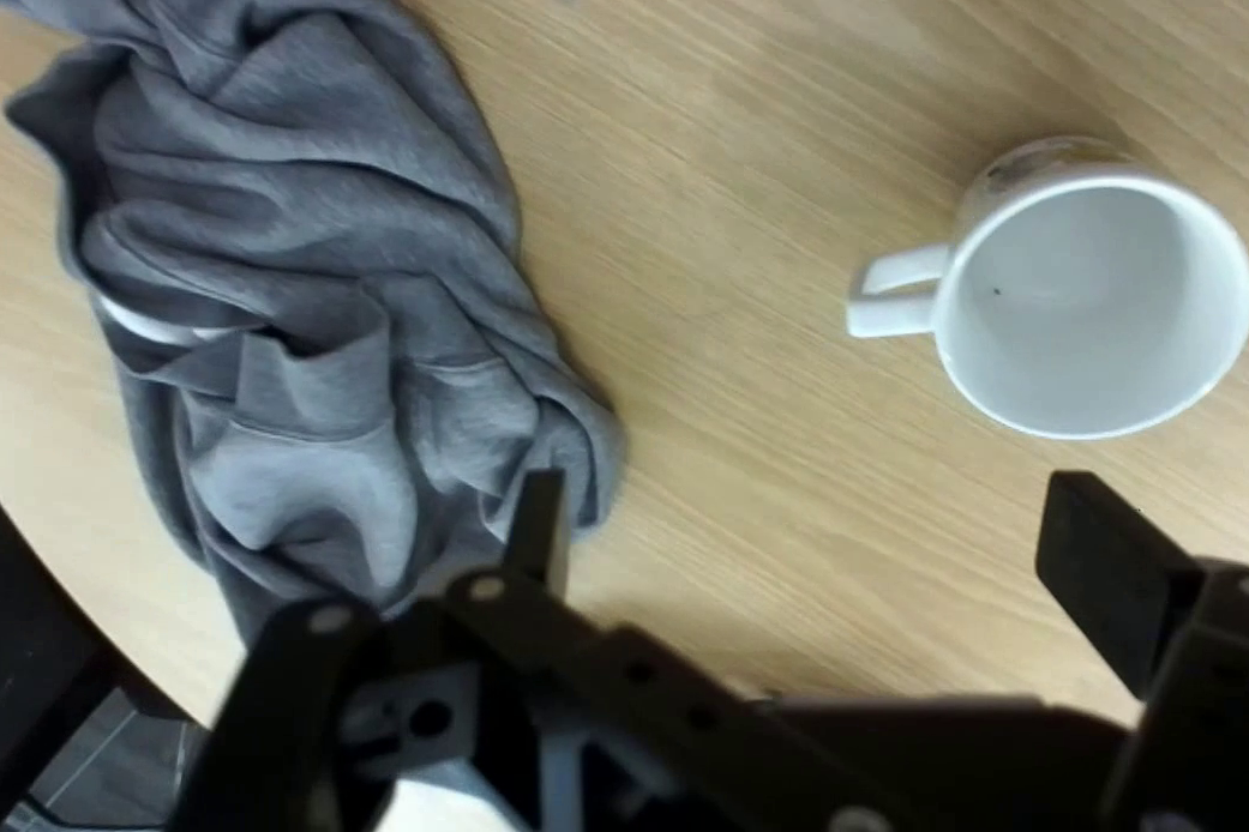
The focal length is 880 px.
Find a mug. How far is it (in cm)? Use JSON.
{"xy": [1085, 308], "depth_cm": 37.8}
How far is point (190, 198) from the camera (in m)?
0.380
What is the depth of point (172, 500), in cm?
53.5
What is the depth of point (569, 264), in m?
0.434
